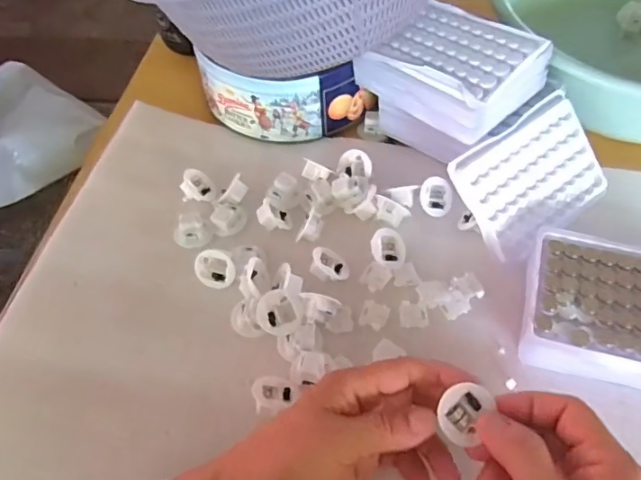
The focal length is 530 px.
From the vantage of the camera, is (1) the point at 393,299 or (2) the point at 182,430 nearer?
(2) the point at 182,430

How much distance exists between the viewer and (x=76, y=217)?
432mm

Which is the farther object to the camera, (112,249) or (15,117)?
(15,117)

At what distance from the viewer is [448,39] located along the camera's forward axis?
1.413ft

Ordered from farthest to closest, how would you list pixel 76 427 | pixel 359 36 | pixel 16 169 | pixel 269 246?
pixel 16 169
pixel 269 246
pixel 359 36
pixel 76 427

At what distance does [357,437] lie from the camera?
0.28 meters

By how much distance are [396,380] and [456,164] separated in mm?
174

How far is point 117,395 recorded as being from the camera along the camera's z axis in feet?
1.20

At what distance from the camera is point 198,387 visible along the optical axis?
373 mm

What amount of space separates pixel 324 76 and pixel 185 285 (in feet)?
0.69

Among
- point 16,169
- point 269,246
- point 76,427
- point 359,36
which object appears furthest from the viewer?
point 16,169

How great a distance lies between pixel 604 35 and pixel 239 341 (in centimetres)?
52.9

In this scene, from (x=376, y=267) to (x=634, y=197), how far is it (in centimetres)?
23.3

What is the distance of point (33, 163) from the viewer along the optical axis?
55.13 inches

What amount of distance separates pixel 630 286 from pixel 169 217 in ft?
1.17

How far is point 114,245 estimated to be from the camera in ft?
1.40

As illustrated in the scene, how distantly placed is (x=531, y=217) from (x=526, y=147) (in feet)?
0.18

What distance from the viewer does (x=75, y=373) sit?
1.210 feet

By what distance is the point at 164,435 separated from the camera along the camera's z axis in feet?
1.18

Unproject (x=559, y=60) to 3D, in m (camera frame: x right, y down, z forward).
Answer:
(0.191, -0.144, 0.424)

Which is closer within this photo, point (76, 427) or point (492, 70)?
point (76, 427)

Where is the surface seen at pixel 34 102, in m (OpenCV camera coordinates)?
(-0.795, -0.384, 1.468)

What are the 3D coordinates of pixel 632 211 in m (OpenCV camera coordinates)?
(0.261, -0.024, 0.442)
